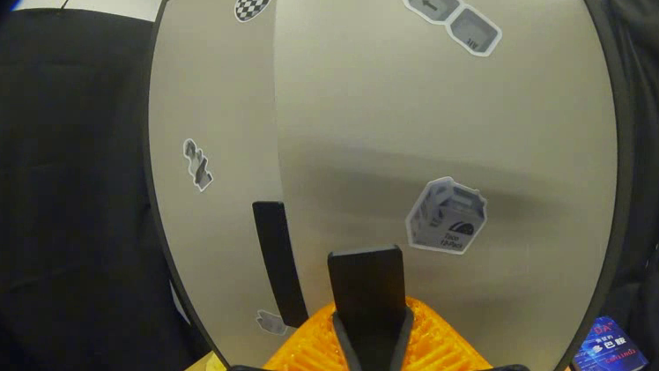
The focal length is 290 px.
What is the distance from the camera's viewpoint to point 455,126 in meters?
0.14

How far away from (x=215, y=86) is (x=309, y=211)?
0.13 m

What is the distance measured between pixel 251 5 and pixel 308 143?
137 mm

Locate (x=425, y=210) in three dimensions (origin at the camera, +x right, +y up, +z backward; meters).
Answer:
(0.053, -0.016, -0.151)

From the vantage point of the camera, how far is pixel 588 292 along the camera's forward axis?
0.12 metres

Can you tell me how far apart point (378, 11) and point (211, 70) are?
0.447 feet

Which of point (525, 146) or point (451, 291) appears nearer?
point (525, 146)

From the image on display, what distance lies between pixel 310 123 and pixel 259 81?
0.06 meters

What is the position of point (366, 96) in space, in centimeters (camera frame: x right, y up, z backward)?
(1.9, 5.6, -14.8)

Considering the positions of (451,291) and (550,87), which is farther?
(451,291)

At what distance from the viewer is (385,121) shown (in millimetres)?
148

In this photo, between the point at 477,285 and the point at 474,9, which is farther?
the point at 477,285

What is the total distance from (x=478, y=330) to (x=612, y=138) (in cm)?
17.5

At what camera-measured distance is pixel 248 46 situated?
0.581 ft

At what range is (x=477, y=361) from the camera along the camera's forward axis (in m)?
0.07

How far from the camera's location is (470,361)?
7.1 cm

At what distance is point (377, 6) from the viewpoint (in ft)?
0.44

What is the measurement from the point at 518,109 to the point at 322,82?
113 mm

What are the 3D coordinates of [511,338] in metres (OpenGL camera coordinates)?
(0.129, -0.134, -0.149)

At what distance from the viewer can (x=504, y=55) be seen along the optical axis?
0.386ft

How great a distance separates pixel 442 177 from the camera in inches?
5.68
